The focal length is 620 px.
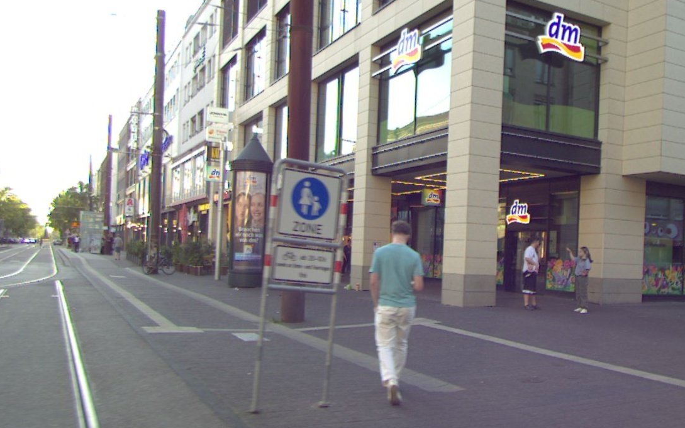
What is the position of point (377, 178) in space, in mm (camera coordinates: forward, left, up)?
(21337, -1247, 1172)

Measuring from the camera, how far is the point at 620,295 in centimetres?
1815

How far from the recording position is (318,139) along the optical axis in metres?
26.6

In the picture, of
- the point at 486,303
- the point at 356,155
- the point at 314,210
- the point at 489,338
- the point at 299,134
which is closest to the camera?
the point at 314,210

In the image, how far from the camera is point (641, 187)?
1865 cm

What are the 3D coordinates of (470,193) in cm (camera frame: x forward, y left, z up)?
(1585, -331, 51)

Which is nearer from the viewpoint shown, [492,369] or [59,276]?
[492,369]

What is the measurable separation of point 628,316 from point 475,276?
3924mm

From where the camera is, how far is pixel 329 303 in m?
16.0

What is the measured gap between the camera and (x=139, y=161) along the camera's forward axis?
251 feet

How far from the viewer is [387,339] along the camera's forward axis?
6134 millimetres

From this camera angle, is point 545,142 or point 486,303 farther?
point 545,142

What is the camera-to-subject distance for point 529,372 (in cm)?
792

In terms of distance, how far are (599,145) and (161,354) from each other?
14535mm

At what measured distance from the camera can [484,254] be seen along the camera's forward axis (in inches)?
629

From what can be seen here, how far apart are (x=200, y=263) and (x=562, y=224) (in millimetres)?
17443

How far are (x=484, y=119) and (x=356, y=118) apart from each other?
6.71 metres

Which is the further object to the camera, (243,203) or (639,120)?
(243,203)

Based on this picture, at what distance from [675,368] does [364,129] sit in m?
14.3

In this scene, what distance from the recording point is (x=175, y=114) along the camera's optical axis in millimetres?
56168

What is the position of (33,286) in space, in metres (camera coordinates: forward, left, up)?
(18.47, 8.92, -2.04)

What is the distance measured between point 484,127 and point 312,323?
22.9 feet

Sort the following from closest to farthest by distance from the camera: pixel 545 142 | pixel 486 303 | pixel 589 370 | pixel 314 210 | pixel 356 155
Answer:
pixel 314 210 → pixel 589 370 → pixel 486 303 → pixel 545 142 → pixel 356 155
